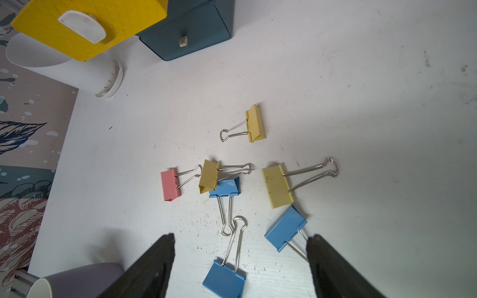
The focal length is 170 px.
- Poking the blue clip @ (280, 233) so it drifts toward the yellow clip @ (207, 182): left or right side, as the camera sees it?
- right
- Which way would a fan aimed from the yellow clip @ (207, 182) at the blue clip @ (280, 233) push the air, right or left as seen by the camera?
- right
